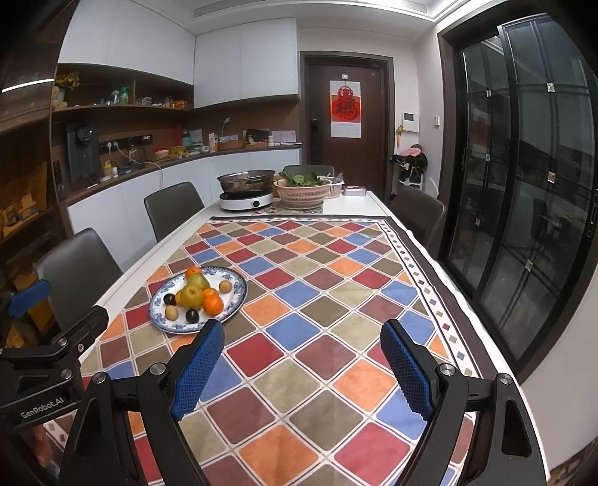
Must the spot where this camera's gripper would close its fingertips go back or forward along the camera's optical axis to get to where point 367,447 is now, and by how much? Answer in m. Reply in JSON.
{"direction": "forward", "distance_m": 0.062}

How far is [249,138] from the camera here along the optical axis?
79.45 inches

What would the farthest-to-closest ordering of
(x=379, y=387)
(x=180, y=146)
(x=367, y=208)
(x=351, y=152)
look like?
1. (x=351, y=152)
2. (x=180, y=146)
3. (x=367, y=208)
4. (x=379, y=387)

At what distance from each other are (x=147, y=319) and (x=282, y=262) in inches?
13.71

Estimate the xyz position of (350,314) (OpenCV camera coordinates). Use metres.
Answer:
(0.085, 0.103, 0.402)

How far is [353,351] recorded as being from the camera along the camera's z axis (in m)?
0.33

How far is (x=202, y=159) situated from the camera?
6.001 ft

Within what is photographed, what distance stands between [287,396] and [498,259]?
1532 millimetres

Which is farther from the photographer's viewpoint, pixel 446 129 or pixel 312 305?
pixel 446 129

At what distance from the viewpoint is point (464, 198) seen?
60.35 inches

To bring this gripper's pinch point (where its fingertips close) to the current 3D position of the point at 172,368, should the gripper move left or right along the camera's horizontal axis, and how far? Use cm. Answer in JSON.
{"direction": "left", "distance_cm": 5.1}

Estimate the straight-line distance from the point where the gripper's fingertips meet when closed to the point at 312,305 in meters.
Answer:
0.30

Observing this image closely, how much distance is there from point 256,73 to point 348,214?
67.71 inches

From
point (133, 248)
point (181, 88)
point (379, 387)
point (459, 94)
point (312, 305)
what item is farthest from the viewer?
point (181, 88)

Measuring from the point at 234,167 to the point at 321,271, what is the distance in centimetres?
184.3

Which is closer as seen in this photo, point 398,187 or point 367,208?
point 367,208

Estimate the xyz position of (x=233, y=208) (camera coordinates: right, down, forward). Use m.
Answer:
(-0.291, -0.210, 0.932)

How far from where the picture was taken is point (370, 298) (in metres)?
0.44

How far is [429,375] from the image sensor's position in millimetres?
67

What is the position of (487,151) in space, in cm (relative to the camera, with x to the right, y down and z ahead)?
(131.6, -75.4, 110.9)

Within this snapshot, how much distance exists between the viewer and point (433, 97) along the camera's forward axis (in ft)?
4.87

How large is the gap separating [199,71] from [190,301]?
2324mm

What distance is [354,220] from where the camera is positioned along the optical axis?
840 millimetres

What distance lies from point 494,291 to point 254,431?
166.8 cm

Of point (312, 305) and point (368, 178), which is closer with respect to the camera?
point (312, 305)

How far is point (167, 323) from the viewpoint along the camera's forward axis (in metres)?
0.36

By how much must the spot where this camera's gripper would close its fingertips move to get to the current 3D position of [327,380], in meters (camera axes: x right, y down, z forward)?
(0.033, 0.133, 0.157)
